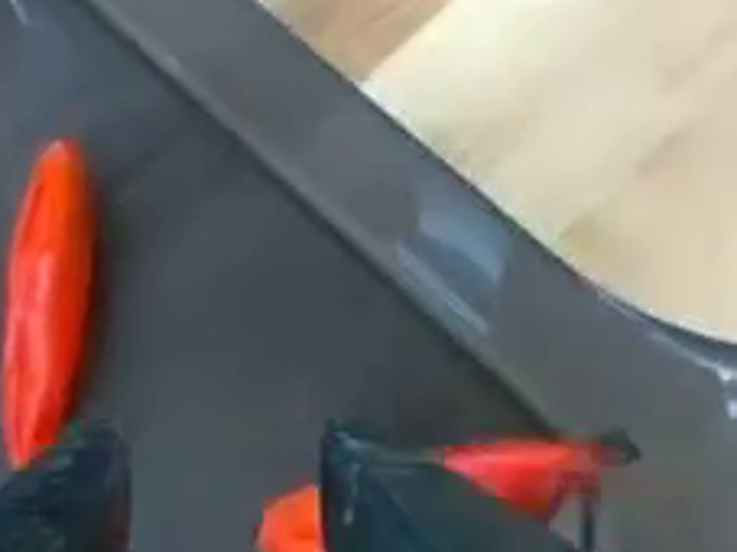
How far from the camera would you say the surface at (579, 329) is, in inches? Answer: 7.3 inches from the camera.
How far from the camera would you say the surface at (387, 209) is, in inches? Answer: 7.6 inches from the camera.
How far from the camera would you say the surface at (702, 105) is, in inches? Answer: 7.7 inches from the camera.
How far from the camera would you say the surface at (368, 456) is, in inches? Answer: 3.7 inches from the camera.
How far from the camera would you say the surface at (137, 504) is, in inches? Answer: 7.1 inches from the camera.
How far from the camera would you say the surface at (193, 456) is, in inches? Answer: 7.2 inches from the camera.
